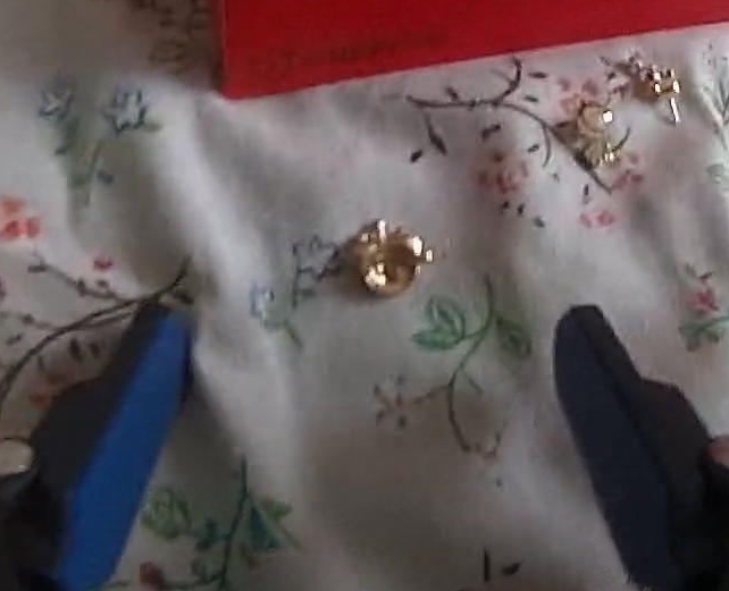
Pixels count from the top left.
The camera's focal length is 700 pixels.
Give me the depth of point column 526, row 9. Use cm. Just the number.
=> 13.7
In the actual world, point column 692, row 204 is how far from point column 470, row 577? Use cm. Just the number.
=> 9.5
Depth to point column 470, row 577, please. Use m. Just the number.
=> 0.116
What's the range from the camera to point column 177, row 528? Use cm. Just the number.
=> 10.9
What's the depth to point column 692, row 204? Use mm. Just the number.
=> 147
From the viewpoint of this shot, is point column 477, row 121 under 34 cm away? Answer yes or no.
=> yes
